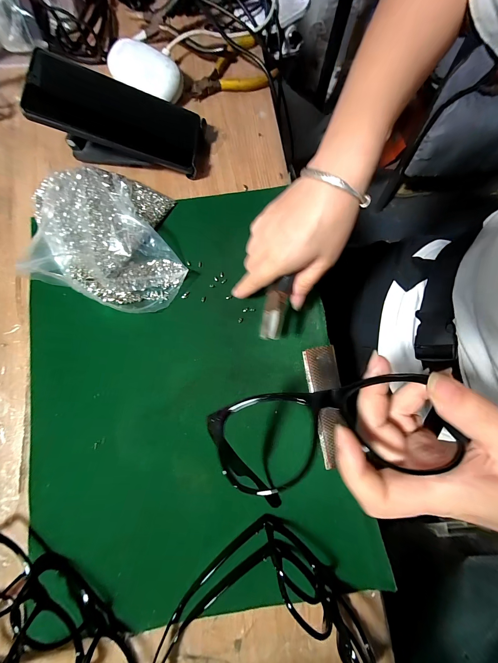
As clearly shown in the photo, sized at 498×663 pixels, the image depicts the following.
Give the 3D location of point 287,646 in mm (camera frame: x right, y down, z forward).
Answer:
(34, 278, 232)

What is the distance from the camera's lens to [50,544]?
246 mm

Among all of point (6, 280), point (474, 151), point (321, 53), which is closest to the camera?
point (6, 280)

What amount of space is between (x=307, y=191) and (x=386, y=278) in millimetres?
189

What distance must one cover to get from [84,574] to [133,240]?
12.90 inches

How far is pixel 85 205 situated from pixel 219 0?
0.37 m

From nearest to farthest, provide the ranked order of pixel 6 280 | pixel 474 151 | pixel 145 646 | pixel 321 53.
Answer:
pixel 145 646, pixel 6 280, pixel 474 151, pixel 321 53

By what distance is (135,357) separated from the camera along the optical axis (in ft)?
0.92

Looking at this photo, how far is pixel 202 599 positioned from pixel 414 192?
1499mm

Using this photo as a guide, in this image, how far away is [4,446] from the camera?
26.3 centimetres

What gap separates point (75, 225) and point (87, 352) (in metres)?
0.14

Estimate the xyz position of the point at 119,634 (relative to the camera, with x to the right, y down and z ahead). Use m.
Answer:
(-0.114, 0.268, 0.232)

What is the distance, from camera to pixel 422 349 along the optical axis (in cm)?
28.4

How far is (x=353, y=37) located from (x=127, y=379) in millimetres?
1309

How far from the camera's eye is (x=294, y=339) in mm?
285

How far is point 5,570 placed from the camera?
0.24m

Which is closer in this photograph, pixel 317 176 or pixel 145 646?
pixel 317 176

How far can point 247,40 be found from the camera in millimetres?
353

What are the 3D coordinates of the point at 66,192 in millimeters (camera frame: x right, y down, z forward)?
(-192, -146, 276)

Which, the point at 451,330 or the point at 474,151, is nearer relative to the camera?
the point at 451,330

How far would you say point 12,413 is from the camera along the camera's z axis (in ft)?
0.88

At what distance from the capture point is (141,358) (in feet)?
0.92

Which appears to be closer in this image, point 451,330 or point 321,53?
point 451,330
